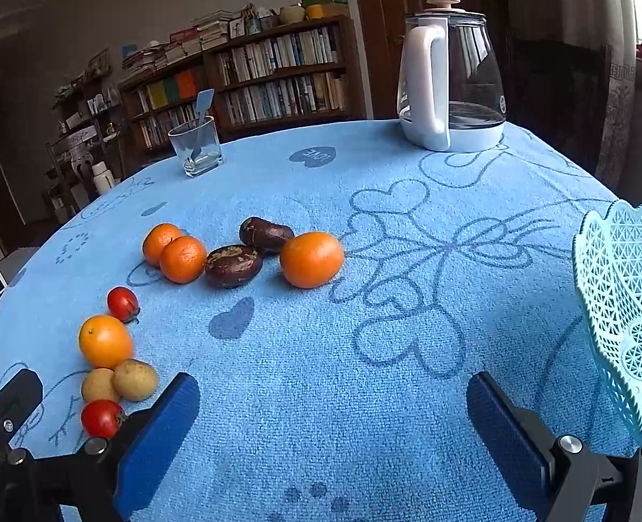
Q1. How far does the camera sit from the surface at (362,164)? Give it in centimetres. No need to be exact. Number only.
A1. 37

Q2. State how much farther from the camera the surface at (362,87) is than the surface at (304,344). Give it in centimetres. No need to be exact. Number only.
A2. 142

Q3. Is the surface at (415,245) more in the foreground than the surface at (134,277)? (yes/no)
A3. yes

Q4. Camera distance of the surface at (596,407)? Give it in centimetres. No need to be exact. Number only.
A4. 11

Q5. Tell me the distance from the viewpoint to the surface at (432,233). Give it in centimetres. No need to be exact. Number only.
A5. 24

